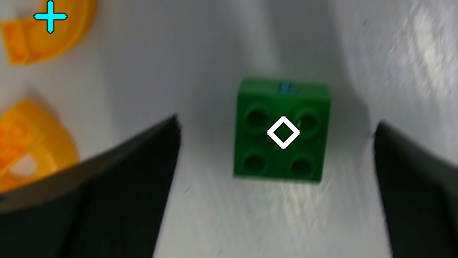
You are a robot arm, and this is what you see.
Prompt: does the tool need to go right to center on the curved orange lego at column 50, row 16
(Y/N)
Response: N.

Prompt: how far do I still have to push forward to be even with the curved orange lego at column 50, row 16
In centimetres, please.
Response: The curved orange lego at column 50, row 16: 2.5 centimeters.

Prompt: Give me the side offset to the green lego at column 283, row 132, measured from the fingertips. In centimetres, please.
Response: Roughly 0.4 centimeters to the right.

